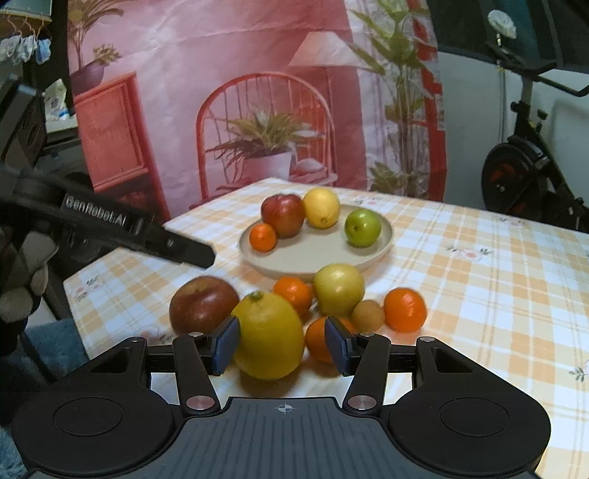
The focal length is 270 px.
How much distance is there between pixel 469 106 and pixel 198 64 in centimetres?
136.6

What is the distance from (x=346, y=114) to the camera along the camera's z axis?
2.482ft

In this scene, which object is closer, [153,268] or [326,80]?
[153,268]

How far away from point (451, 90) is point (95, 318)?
1.675 metres

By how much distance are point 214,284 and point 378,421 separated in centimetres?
18.1

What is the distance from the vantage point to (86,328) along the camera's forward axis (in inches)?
10.54

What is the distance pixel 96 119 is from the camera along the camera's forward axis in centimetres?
56.0

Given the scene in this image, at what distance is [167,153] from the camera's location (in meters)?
0.679

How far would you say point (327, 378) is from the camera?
18.4 centimetres

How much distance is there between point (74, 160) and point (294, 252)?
3.694 ft

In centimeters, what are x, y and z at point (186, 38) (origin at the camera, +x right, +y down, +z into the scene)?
(-26.0, -59.8, 53.7)

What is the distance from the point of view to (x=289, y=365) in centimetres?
16.9

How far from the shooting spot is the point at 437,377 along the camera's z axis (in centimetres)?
6.1

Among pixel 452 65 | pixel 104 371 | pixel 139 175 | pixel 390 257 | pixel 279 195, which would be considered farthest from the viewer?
pixel 452 65

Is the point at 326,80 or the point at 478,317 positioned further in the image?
the point at 326,80

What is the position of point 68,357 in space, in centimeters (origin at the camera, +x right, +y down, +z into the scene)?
(-26.6, 12.5, 24.9)

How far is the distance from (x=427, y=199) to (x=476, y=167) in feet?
2.106

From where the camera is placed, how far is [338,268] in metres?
0.233

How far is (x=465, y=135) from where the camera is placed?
45.32 inches

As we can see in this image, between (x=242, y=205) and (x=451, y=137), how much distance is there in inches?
51.51

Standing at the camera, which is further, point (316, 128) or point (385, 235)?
point (316, 128)

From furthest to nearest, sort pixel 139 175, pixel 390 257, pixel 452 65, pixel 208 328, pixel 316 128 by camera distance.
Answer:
pixel 452 65 → pixel 316 128 → pixel 139 175 → pixel 390 257 → pixel 208 328

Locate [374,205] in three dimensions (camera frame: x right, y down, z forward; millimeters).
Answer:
(164, -92, 466)
